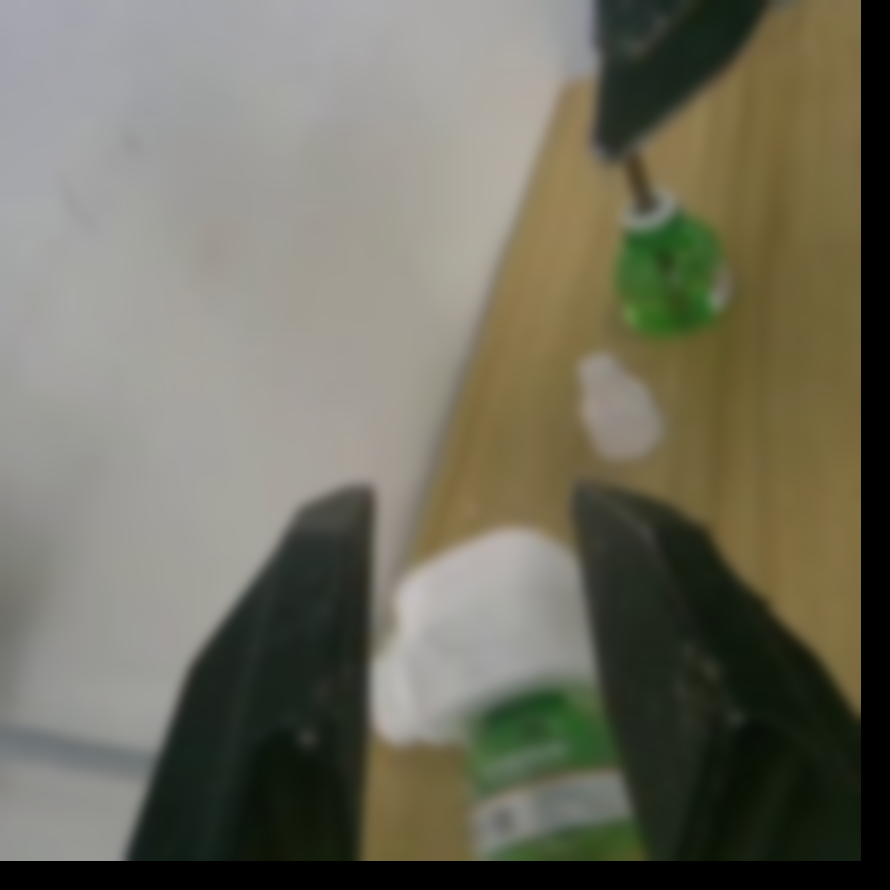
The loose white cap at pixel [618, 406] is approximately 3 centimetres in width.
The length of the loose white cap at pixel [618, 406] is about 4 centimetres.
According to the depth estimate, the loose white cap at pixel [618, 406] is 28 centimetres from the camera.
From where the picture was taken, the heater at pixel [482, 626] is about 22 centimetres away.
